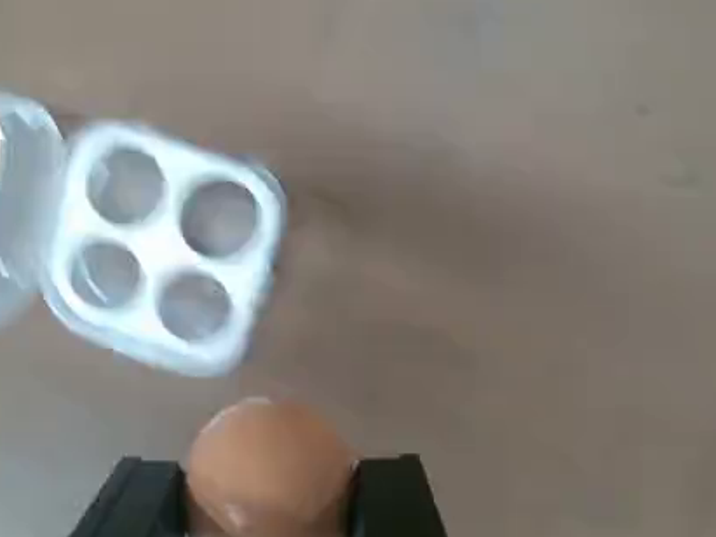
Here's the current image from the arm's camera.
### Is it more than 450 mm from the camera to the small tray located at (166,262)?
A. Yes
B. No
B

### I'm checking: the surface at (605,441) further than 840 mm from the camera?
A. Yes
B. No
B

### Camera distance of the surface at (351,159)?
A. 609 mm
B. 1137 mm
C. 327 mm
C

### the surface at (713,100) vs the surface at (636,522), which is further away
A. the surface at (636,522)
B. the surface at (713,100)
A

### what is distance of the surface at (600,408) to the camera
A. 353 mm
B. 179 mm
A

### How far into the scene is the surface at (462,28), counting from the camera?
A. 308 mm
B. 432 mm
A

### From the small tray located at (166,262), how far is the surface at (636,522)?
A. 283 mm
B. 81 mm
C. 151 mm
A

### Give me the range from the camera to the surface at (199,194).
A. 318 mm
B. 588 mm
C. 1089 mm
A

